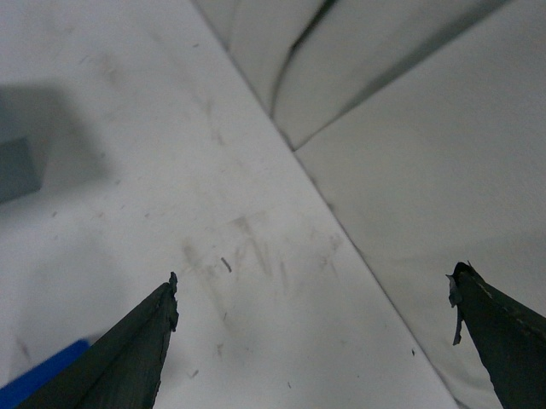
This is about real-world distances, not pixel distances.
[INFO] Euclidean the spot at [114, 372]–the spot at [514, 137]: 21.6 centimetres
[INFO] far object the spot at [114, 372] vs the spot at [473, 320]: the spot at [473, 320]
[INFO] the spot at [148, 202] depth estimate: 27.9 centimetres
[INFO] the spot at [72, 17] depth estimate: 30.2 centimetres
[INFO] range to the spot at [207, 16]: 34.8 centimetres
